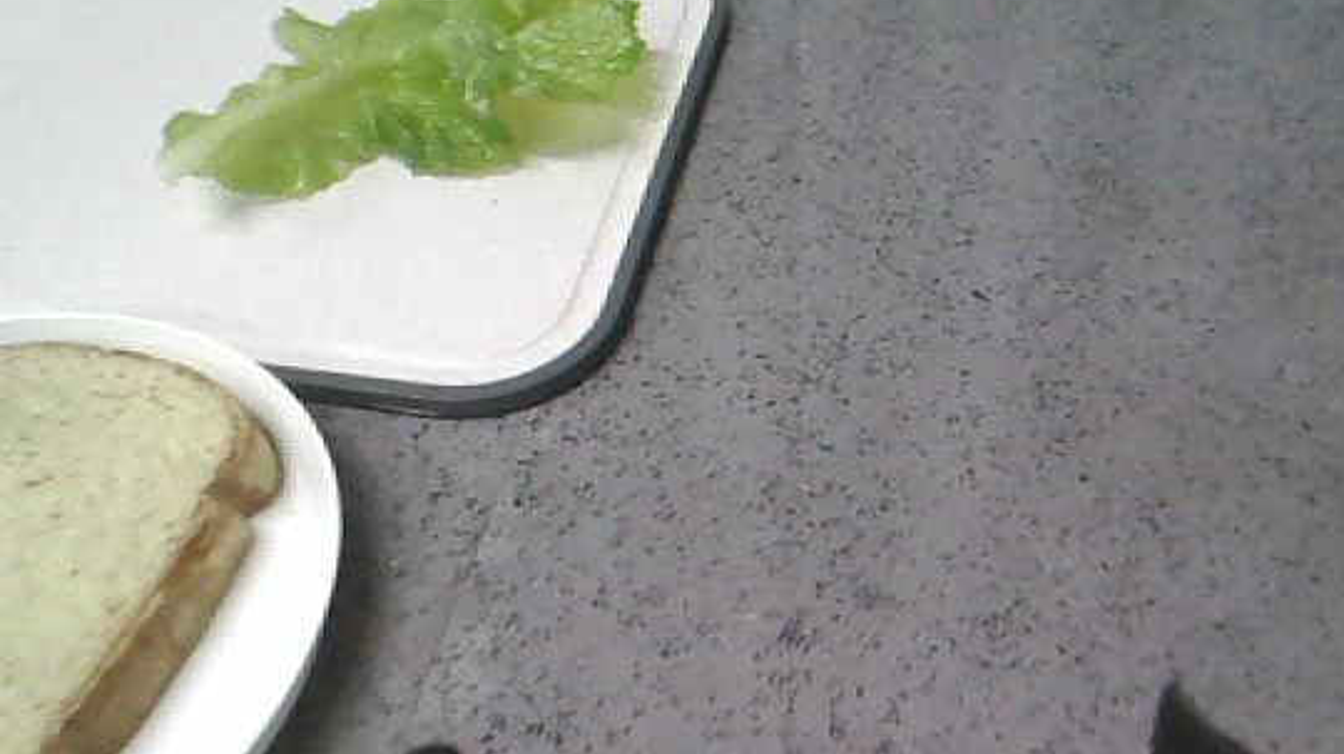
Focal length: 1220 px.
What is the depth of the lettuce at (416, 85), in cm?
37.5
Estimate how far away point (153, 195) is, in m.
0.390
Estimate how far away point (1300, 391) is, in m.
0.351
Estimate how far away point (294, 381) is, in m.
0.339
